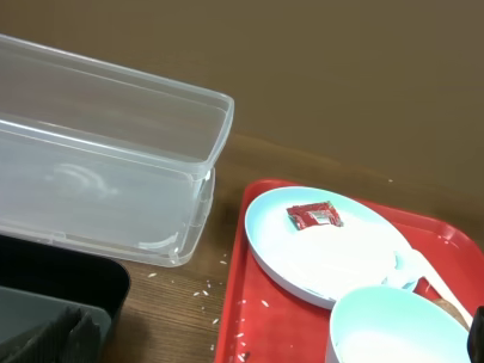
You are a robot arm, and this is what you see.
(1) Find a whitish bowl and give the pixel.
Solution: (403, 344)
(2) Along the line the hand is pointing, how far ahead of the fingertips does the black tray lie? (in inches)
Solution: 5.5 inches
